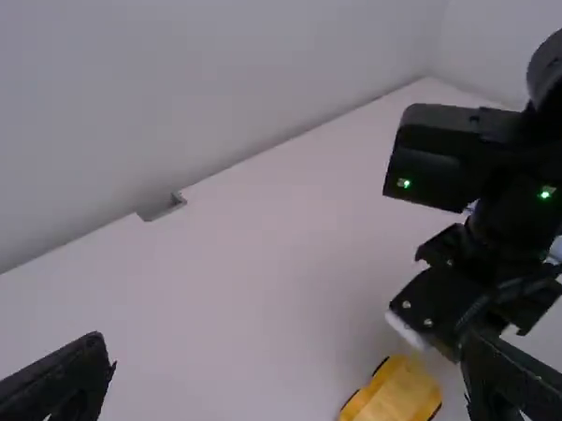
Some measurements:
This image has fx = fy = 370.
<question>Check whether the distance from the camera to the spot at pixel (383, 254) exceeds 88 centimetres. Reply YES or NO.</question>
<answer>NO</answer>
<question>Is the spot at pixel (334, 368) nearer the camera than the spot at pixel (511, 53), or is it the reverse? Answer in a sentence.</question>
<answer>In the depth comparison of the spot at pixel (334, 368) and the spot at pixel (511, 53), the closer one is the spot at pixel (334, 368).</answer>
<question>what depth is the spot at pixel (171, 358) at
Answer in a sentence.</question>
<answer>The spot at pixel (171, 358) is at a depth of 35.5 centimetres.</answer>
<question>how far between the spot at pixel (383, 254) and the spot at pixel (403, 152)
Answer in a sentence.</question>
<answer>The segment joining the spot at pixel (383, 254) and the spot at pixel (403, 152) has a length of 27.1 centimetres.</answer>
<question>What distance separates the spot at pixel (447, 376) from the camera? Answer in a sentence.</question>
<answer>Seen from the camera, the spot at pixel (447, 376) lies at a depth of 36.5 centimetres.</answer>
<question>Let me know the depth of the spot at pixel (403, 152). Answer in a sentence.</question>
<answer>The distance between the camera and the spot at pixel (403, 152) comes out to 23.6 centimetres.</answer>
